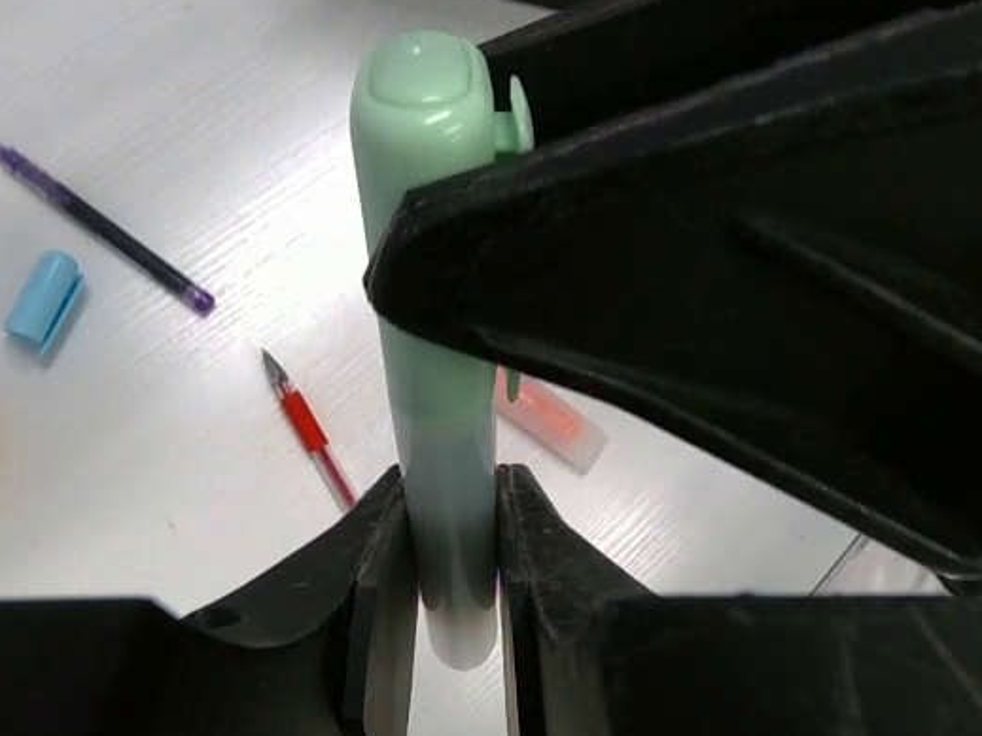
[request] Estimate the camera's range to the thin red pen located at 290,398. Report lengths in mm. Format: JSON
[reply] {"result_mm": 346}
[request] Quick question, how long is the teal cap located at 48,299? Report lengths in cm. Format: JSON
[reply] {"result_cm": 4.1}
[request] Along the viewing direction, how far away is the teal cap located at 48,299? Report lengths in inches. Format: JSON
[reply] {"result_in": 12.3}
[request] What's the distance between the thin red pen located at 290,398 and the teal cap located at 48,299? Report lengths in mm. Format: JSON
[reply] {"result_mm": 109}
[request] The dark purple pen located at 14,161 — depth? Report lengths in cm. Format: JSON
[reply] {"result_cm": 32.6}
